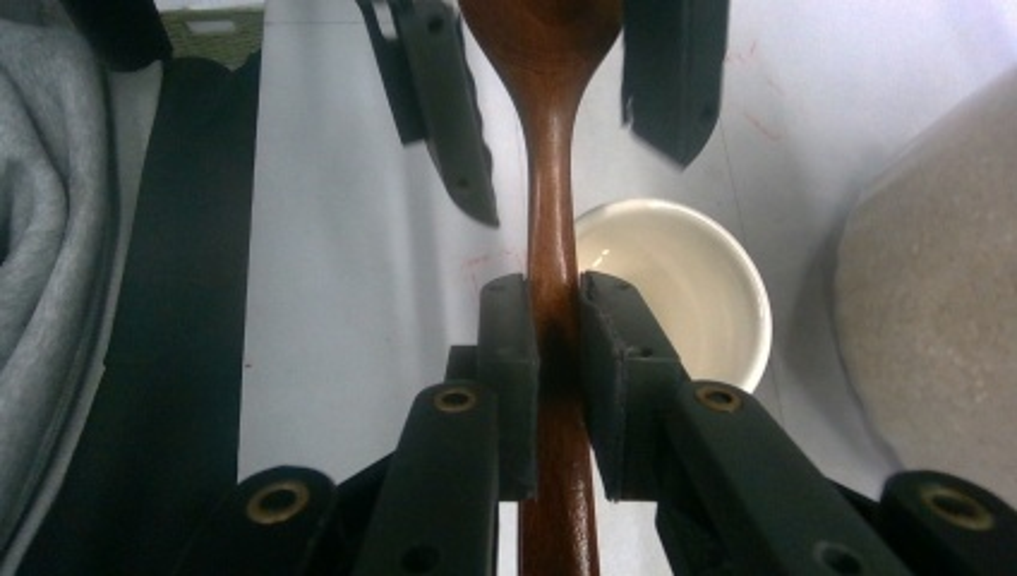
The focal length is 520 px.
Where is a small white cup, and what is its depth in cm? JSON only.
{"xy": [651, 243], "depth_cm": 15.5}
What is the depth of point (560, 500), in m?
0.085
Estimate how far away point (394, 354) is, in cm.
19.4
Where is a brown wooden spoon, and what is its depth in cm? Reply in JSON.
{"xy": [545, 39], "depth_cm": 9.1}
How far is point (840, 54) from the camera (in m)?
0.250
